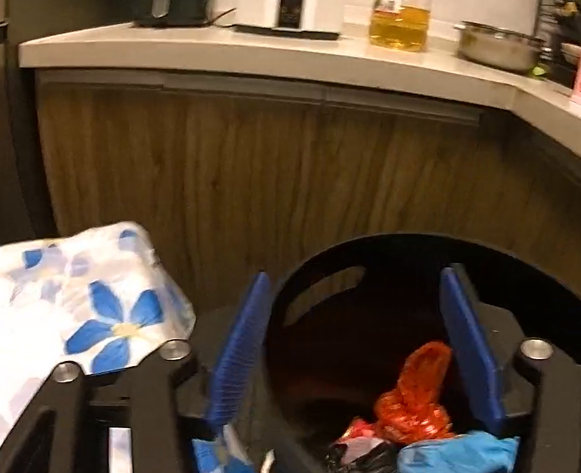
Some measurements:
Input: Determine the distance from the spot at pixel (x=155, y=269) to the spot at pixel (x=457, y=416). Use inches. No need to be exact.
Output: About 13 inches.
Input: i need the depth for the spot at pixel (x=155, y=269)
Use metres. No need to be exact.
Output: It's 0.37 metres away.
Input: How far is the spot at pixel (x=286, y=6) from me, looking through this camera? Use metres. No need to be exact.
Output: Roughly 0.74 metres from the viewpoint.
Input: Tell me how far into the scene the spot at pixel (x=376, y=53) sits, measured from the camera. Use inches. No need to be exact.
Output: The camera is 27 inches from the spot at pixel (x=376, y=53).
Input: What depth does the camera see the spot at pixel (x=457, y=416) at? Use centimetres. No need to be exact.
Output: 33 centimetres, roughly.
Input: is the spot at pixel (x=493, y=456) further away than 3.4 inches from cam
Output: yes
